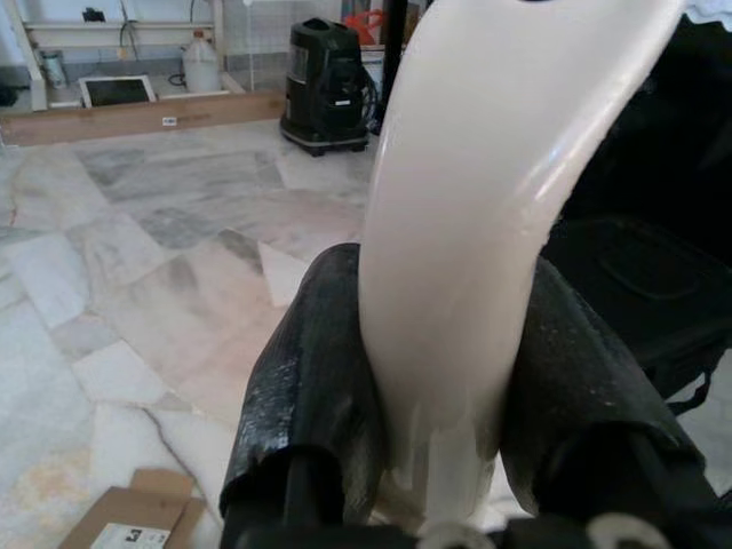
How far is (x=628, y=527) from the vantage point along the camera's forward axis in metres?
0.071

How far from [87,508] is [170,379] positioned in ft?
0.800

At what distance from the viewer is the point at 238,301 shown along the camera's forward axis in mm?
1056

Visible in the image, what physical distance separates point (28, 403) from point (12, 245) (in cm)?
48.9

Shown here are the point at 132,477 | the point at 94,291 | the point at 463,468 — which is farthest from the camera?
the point at 94,291

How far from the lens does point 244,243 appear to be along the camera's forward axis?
1.218m

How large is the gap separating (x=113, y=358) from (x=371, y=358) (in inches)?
39.28

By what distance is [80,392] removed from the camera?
33.50 inches

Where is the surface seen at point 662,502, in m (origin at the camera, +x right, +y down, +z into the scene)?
(0.044, 0.035, 0.069)

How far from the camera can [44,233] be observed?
3.821 ft

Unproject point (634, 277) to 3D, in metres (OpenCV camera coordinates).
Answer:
(0.528, 0.022, 0.913)

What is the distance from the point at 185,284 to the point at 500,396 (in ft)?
3.643

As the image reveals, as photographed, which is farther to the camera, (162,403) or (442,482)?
(162,403)

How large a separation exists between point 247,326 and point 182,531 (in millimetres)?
423

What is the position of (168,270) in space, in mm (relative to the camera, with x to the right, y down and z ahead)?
(-482, 9, 1110)

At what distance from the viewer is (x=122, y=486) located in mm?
726

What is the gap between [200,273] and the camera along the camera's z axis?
1.111 m

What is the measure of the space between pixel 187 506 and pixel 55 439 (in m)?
0.286

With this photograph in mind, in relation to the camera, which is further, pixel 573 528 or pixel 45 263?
pixel 45 263

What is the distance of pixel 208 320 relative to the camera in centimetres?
100.2

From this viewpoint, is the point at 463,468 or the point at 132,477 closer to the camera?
the point at 463,468

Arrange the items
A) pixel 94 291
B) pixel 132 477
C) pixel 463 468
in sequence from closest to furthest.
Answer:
pixel 463 468 < pixel 132 477 < pixel 94 291

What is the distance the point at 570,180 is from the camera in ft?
0.267
